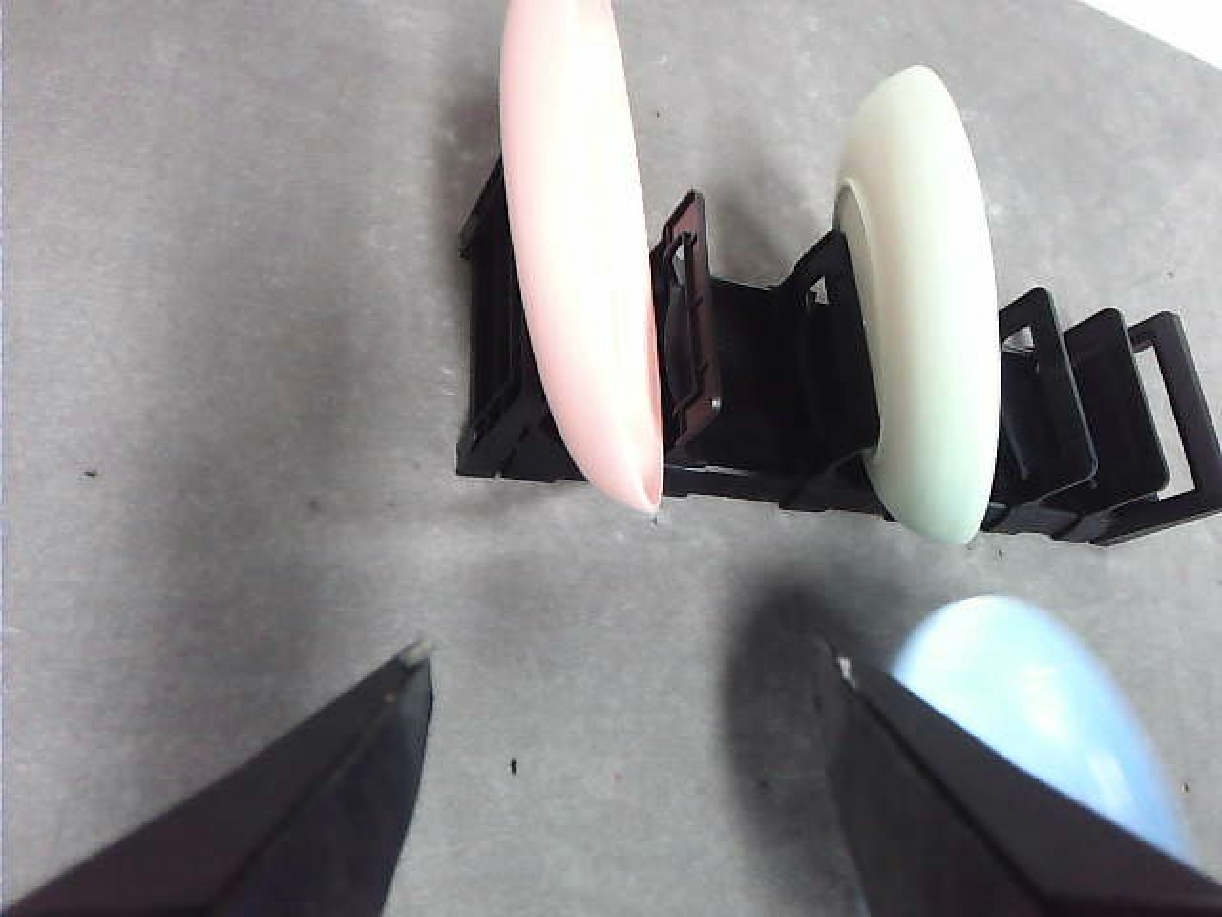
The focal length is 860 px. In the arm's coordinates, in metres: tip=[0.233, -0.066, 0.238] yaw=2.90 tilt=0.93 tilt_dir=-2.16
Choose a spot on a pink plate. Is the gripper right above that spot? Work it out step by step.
Pink plate: pixel (583, 230)
Going straight down, the gripper lands at: (363, 825)
Gap right in the picture ≈ 0.010 m
Gap up in the picture ≈ 0.130 m
Picture right, in the arm's axes = (cos(yaw), sin(yaw)) = (cos(2.90), sin(2.90)) = (-0.971, 0.239)
Picture up, in the arm's axes = (-sin(yaw), cos(yaw)) = (-0.239, -0.971)
Move = gap right × picture right + gap up × picture up = 0.010 × (-0.971, 0.239) + 0.130 × (-0.239, -0.971) = (-0.041, -0.124) m
Goal = tip + move = (0.233, -0.066) + (-0.041, -0.124) = (0.192, -0.190) m
Distance to move = √((-0.041)² + (-0.124)²) = 0.131 m
Lined up (within 0.02 m)? 0.131 ≥ 0.02, so no
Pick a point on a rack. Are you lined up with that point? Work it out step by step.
Rack: pixel (764, 383)
Going straight down, the gripper lands at: (363, 825)
Gap right in the picture ≈ 0.167 m
Gap up in the picture ≈ 0.213 m
Picture right, in the arm's axes = (cos(yaw), sin(yaw)) = (cos(2.90), sin(2.90)) = (-0.971, 0.239)
Picture up, in the arm's axes = (-sin(yaw), cos(yaw)) = (-0.239, -0.971)
Move = gap right × picture right + gap up × picture up = 0.167 × (-0.971, 0.239) + 0.213 × (-0.239, -0.971) = (-0.213, -0.167) m
Goal = tip + move = (0.233, -0.066) + (-0.213, -0.167) = (0.020, -0.233) m
Distance to move = √((-0.213)² + (-0.167)²) = 0.271 m
Lined up (within 0.02 m)? 0.271 ≥ 0.02, so no
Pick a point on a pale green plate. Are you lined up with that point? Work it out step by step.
Pale green plate: pixel (934, 287)
Going straight down, the gripper lands at: (363, 825)
Gap right in the picture ≈ 0.142 m
Gap up in the picture ≈ 0.160 m
Picture right, in the arm's axes = (cos(yaw), sin(yaw)) = (cos(2.90), sin(2.90)) = (-0.971, 0.239)
Picture up, in the arm's axes = (-sin(yaw), cos(yaw)) = (-0.239, -0.971)
Move = gap right × picture right + gap up × picture up = 0.142 × (-0.971, 0.239) + 0.160 × (-0.239, -0.971) = (-0.176, -0.121) m
Goal = tip + move = (0.233, -0.066) + (-0.176, -0.121) = (0.057, -0.187) m
Distance to move = √((-0.176)² + (-0.121)²) = 0.214 m
Lined up (within 0.02 m)? 0.214 ≥ 0.02, so no
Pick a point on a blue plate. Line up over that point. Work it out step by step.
Blue plate: pixel (1041, 709)
Going straight down, the gripper lands at: (363, 825)
Gap right in the picture ≈ 0.252 m
Gap up in the picture ≈ 0.046 m
Picture right, in the arm's axes = (cos(yaw), sin(yaw)) = (cos(2.90), sin(2.90)) = (-0.971, 0.239)
Picture up, in the arm's axes = (-sin(yaw), cos(yaw)) = (-0.239, -0.971)
Move = gap right × picture right + gap up × picture up = 0.252 × (-0.971, 0.239) + 0.046 × (-0.239, -0.971) = (-0.256, 0.016) m
Goal = tip + move = (0.233, -0.066) + (-0.256, 0.016) = (-0.023, -0.050) m
Distance to move = √((-0.256)² + 0.016²) = 0.256 m
Lined up already (within 0.02 m)? 0.256 ≥ 0.02, so no
